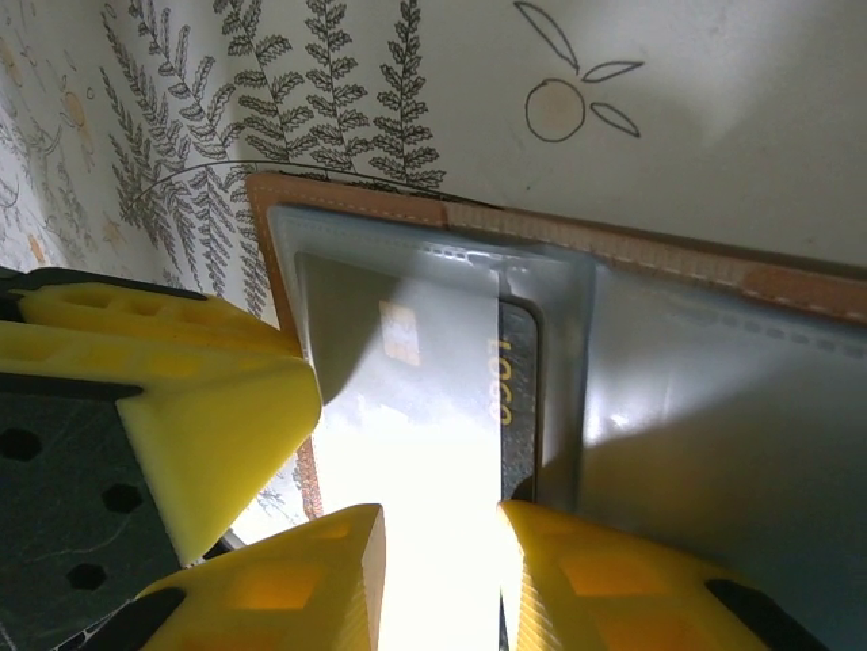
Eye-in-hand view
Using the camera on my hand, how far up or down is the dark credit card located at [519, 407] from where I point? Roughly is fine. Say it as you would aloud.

Up: two centimetres.

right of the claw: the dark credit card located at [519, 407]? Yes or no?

Yes.

